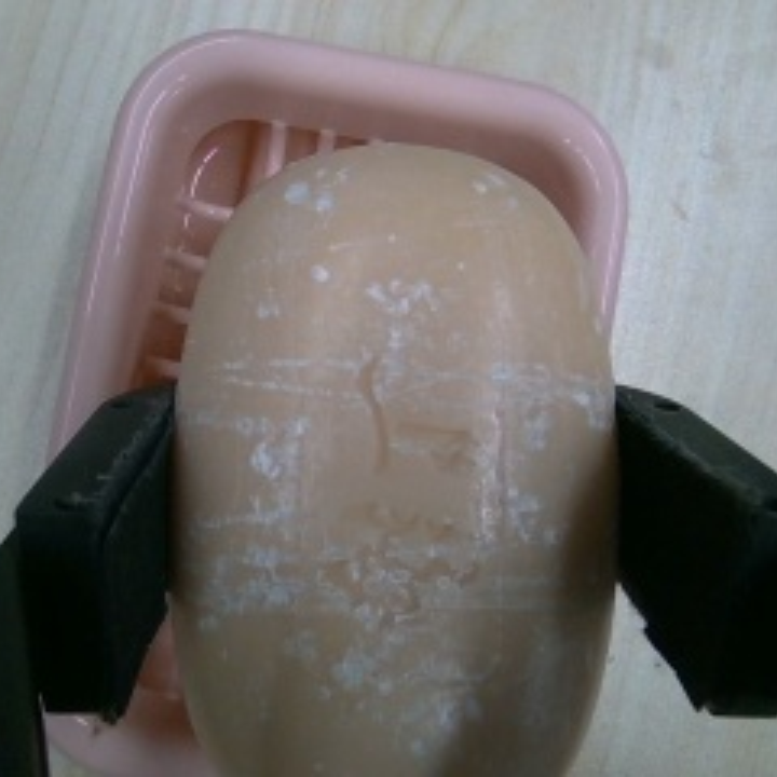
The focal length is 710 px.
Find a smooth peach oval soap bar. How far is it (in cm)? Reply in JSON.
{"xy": [393, 526], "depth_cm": 7.3}
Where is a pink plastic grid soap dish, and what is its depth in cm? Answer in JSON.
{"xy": [250, 101], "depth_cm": 12.0}
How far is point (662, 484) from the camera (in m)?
0.080
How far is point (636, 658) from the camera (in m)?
0.144
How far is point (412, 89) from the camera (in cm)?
11.5
